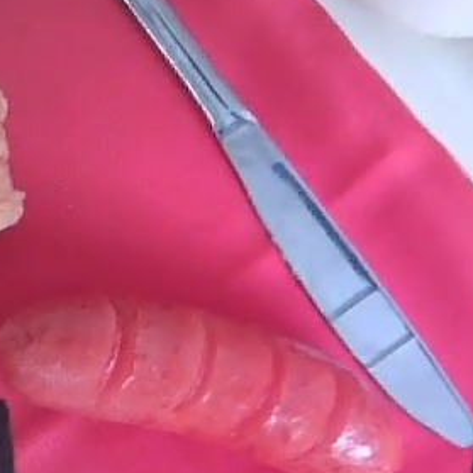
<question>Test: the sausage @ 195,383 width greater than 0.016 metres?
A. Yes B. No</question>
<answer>A</answer>
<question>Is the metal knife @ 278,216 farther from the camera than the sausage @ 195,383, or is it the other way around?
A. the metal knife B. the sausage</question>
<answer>A</answer>
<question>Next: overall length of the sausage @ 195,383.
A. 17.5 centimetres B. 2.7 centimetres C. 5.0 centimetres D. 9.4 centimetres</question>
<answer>D</answer>
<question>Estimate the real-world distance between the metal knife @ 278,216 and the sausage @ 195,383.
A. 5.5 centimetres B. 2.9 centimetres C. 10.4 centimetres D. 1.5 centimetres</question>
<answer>A</answer>
